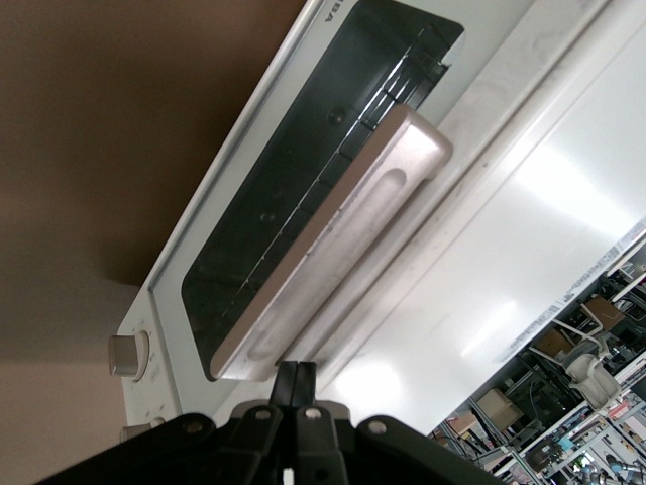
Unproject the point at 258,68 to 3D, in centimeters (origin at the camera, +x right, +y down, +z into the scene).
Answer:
(-5.0, -12.7, 28.1)

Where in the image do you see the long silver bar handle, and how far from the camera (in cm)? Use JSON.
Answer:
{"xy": [343, 232], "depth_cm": 14.4}

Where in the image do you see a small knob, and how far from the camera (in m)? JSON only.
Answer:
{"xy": [124, 352], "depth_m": 0.284}

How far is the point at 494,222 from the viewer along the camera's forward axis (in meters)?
0.154

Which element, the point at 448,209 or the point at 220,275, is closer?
the point at 448,209

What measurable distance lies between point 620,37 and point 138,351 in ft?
1.051

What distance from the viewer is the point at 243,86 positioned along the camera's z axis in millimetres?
284

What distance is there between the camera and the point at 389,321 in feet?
0.542

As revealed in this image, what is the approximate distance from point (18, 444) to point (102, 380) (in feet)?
0.355

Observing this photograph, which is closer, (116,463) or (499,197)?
(116,463)

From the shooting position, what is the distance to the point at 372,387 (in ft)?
0.664

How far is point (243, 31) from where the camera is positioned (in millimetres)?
261

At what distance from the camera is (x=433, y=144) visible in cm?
13.8

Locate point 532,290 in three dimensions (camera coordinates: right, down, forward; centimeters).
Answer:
(12.0, 2.8, 22.7)

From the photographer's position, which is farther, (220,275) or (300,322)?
(220,275)

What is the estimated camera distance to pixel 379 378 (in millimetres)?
198

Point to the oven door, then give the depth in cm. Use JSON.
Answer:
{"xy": [303, 203], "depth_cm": 26.3}

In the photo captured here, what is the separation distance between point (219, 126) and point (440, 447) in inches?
10.53

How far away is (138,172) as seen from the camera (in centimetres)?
28.7
